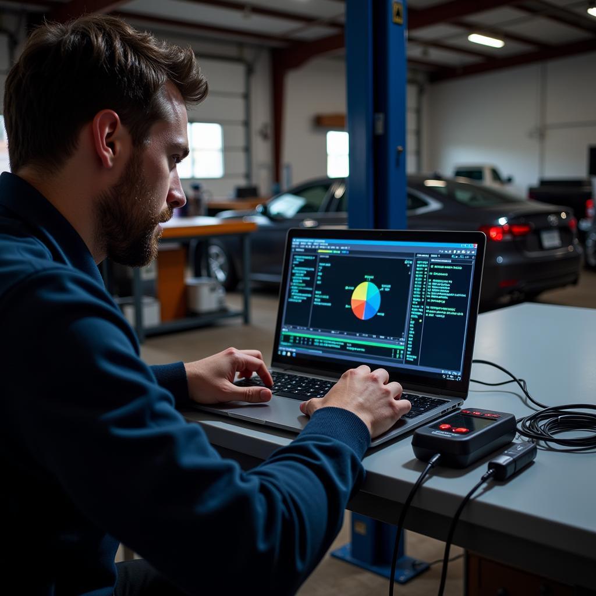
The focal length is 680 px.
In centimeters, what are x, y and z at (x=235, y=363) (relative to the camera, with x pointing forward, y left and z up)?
(131, 12, -13)

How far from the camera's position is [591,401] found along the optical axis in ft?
4.14

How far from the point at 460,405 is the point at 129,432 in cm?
71

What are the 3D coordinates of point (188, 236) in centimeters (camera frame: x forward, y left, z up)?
(534, 85, 48)

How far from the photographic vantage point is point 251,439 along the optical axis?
3.63ft

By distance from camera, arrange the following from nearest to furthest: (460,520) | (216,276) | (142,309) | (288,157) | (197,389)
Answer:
1. (460,520)
2. (197,389)
3. (142,309)
4. (216,276)
5. (288,157)

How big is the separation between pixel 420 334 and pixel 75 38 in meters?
0.77

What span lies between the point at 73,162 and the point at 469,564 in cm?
145

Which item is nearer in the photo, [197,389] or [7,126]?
[7,126]

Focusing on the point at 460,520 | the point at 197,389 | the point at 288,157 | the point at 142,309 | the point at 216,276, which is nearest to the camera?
the point at 460,520

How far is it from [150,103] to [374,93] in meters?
1.56

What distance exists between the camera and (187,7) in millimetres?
10570

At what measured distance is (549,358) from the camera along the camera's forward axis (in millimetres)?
1538

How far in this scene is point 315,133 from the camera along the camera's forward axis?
561 inches

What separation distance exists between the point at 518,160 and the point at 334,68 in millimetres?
4574

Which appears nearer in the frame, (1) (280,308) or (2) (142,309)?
(1) (280,308)

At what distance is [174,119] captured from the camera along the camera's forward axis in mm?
978

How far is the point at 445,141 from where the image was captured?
54.4ft

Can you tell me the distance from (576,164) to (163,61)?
14.8 m

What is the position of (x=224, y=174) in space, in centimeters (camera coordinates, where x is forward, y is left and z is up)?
(1289, 139, 232)

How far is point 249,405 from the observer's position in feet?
4.08

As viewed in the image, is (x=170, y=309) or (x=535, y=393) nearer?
(x=535, y=393)

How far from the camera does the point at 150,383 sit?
73 centimetres
